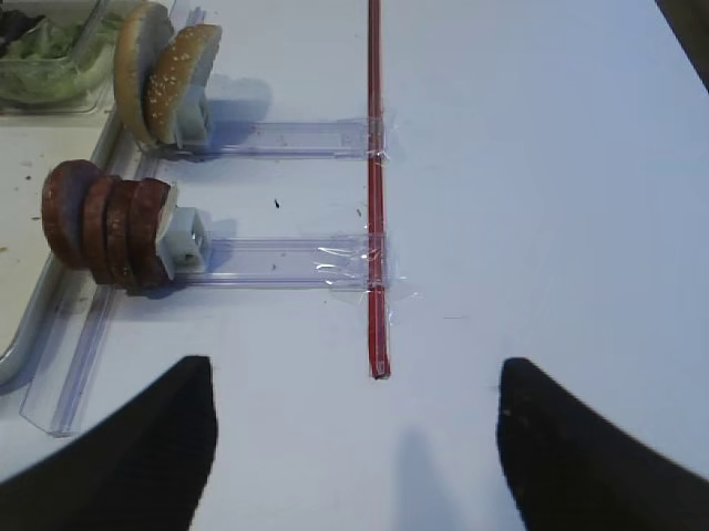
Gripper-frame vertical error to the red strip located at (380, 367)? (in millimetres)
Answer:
down: 100mm
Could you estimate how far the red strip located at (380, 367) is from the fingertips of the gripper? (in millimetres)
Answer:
188mm
